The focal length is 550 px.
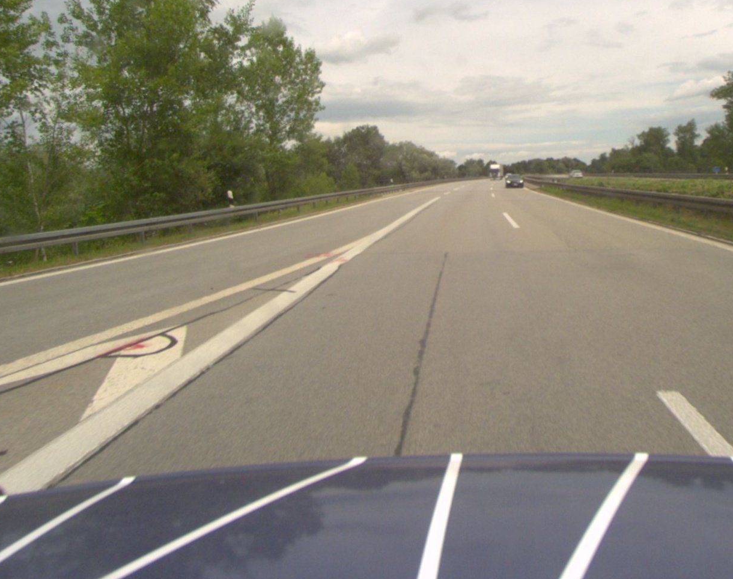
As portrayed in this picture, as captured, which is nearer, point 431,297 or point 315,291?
point 431,297

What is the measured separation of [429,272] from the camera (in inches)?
363

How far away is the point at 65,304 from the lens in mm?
8976

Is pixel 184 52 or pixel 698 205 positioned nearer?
pixel 698 205

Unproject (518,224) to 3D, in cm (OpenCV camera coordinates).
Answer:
(458, -187, 1567)

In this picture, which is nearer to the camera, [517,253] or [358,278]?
[358,278]

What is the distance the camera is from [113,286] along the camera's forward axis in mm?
10238

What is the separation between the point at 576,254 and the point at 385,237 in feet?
20.2

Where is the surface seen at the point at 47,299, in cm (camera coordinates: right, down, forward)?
(-475, 4, 952)

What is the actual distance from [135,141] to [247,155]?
164 inches

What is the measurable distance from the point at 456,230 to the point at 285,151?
16.1 metres

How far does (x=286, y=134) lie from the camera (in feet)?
106

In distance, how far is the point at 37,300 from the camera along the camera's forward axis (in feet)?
31.1

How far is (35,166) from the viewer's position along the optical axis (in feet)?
52.0

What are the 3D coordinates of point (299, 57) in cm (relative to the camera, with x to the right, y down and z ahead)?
(-372, -1305, 3014)

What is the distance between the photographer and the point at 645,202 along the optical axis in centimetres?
1829

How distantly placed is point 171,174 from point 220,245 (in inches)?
192

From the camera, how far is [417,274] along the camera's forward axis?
915 centimetres

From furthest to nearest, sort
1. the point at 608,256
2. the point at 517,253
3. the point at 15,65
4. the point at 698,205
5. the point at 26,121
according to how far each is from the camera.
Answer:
1. the point at 26,121
2. the point at 15,65
3. the point at 698,205
4. the point at 517,253
5. the point at 608,256

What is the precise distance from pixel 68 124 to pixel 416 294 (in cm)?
1511

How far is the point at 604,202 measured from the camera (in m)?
22.1

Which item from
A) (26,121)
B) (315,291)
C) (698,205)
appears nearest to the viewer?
(315,291)

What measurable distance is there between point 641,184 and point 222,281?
16.1 m
